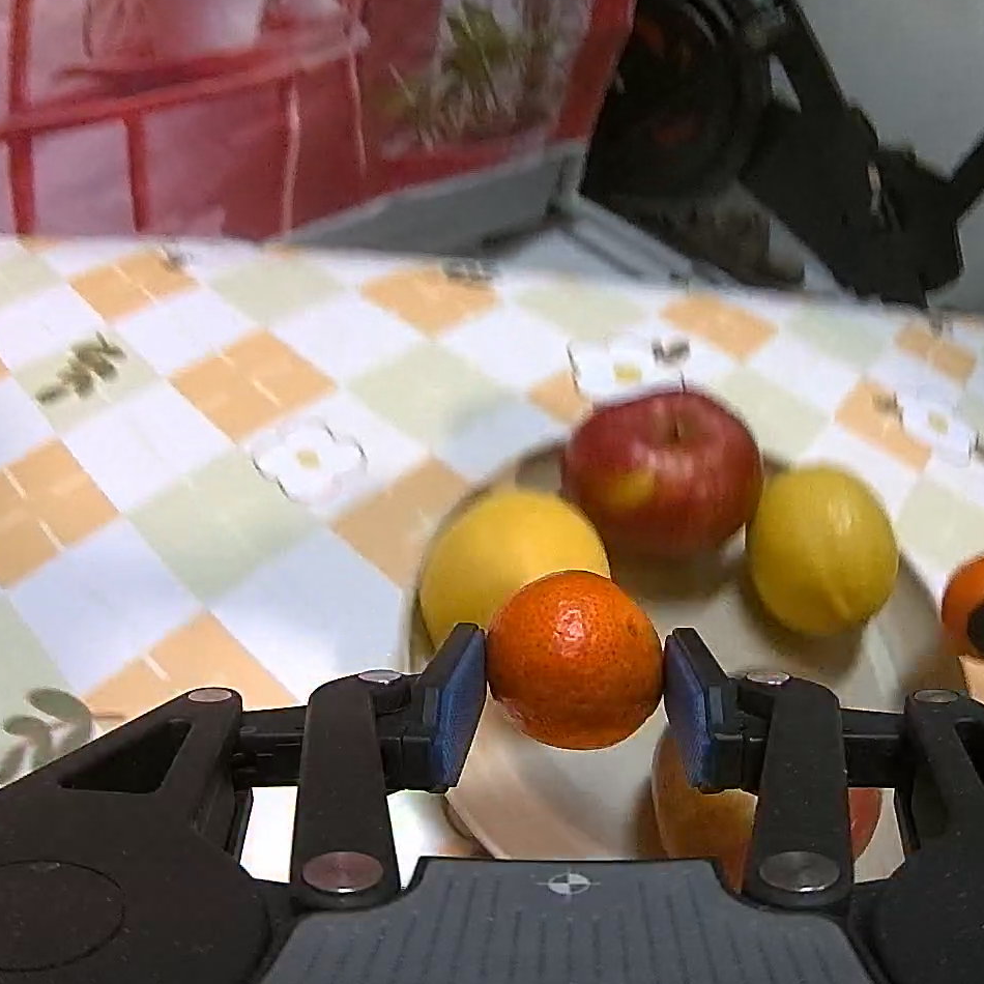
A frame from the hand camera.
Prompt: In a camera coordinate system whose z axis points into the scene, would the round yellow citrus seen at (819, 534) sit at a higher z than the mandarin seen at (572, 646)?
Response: Yes.

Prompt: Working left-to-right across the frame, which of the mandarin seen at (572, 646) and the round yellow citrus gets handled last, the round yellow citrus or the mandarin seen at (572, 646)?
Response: The round yellow citrus.

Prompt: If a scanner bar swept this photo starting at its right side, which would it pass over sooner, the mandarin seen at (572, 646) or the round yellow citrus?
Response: The round yellow citrus.

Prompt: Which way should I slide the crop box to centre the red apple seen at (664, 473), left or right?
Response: Right.

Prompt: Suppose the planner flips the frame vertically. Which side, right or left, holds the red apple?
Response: Right.

